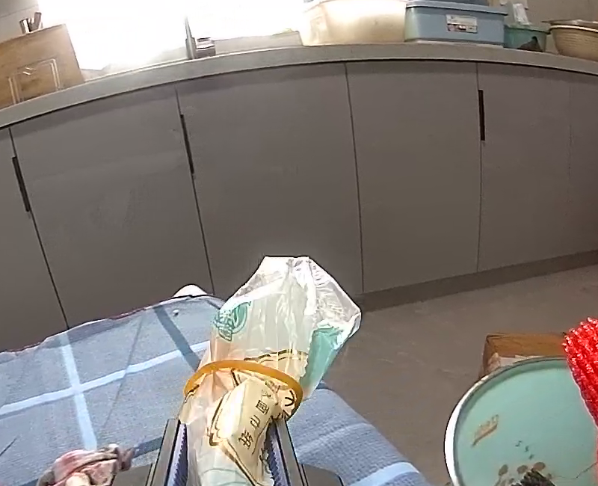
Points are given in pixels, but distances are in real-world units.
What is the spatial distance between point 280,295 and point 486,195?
52.10 inches

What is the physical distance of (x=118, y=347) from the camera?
40.4 cm

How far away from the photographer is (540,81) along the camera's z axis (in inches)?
49.11

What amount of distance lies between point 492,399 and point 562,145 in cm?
132.8

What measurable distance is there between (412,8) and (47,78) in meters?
1.192

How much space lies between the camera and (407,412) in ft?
3.219

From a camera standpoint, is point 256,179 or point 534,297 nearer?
point 256,179

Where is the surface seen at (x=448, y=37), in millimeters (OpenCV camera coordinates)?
(510, -692, 1374)

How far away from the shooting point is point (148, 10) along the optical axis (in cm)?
142.6

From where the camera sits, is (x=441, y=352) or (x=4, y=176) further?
(x=441, y=352)

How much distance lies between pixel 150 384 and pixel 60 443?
90 millimetres

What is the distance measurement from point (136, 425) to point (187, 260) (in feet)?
2.942

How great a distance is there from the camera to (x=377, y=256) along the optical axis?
4.297ft

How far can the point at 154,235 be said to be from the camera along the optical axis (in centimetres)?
113.4

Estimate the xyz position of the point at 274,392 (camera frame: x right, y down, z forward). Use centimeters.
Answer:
(-0.6, 4.1, 12.2)

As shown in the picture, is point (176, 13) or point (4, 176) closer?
point (4, 176)

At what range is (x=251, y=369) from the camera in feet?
0.419

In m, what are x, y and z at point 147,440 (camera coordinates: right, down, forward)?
(-0.103, 0.136, 0.286)

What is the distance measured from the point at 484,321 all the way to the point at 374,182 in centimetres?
52.6

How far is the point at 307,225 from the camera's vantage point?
1.227m

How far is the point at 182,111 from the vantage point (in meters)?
1.053

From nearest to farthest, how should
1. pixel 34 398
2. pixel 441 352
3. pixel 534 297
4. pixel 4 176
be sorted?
pixel 34 398
pixel 4 176
pixel 441 352
pixel 534 297

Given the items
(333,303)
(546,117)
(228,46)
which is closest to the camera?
(333,303)
